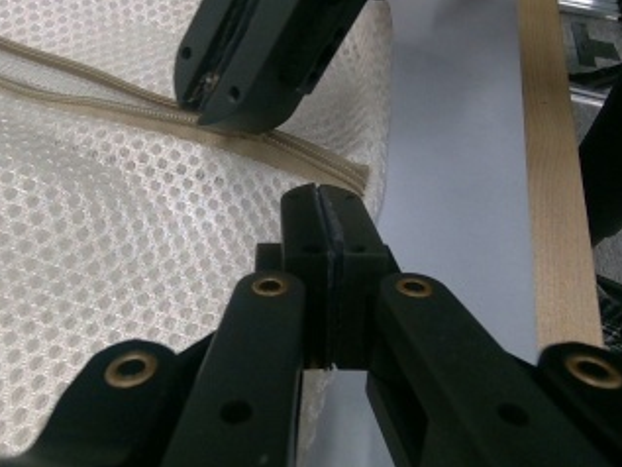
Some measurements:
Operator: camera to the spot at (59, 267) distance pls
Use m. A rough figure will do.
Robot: 0.10 m
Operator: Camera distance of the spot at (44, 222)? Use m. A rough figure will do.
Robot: 0.10 m
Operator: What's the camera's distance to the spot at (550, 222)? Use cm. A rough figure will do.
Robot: 15 cm
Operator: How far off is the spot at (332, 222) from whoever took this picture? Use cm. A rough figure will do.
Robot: 8 cm
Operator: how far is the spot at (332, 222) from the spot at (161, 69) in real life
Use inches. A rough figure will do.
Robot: 3 in
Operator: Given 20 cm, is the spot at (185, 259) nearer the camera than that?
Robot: Yep
